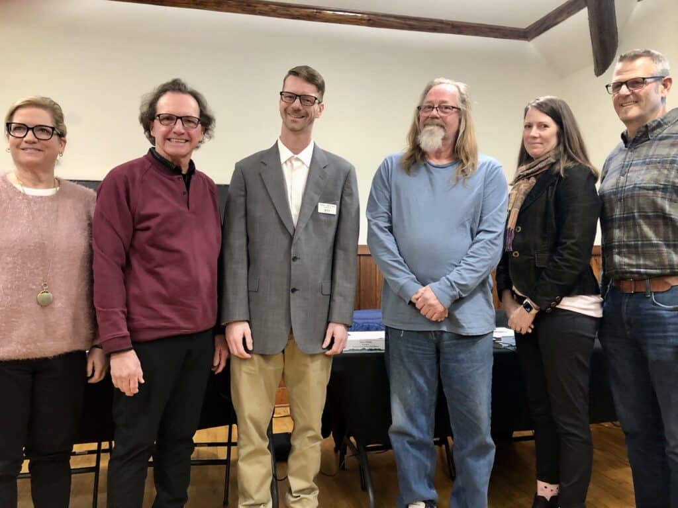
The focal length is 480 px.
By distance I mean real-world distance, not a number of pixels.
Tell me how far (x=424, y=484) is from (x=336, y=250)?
37.9 inches

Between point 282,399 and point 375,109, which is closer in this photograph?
point 282,399

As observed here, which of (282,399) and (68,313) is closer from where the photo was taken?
(68,313)

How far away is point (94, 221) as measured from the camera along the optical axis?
1.60m

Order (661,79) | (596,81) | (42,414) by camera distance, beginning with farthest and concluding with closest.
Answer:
(596,81) > (661,79) > (42,414)

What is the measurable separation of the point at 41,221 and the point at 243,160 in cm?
75

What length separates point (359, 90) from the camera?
4.81 meters

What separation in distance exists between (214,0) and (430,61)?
217 cm

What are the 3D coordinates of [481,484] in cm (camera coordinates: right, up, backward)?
(53, -86, -179)

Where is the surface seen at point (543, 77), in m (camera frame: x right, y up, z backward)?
(2.24, 1.94, -5.29)

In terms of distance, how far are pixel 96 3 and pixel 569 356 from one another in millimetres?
4539

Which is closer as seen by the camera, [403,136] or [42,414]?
[42,414]

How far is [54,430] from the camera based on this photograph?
156 cm

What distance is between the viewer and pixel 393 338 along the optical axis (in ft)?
6.21

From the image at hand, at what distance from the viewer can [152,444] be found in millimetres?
1627

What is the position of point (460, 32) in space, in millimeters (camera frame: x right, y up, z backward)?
(1241, 2263, -4926)

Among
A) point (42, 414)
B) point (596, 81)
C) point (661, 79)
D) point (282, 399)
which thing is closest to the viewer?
point (42, 414)

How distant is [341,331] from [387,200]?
0.56 meters

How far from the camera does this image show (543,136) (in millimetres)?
2010

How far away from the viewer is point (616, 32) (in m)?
4.29

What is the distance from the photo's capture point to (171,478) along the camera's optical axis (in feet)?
5.61

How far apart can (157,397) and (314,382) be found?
1.84ft

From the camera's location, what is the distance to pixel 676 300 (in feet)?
5.62
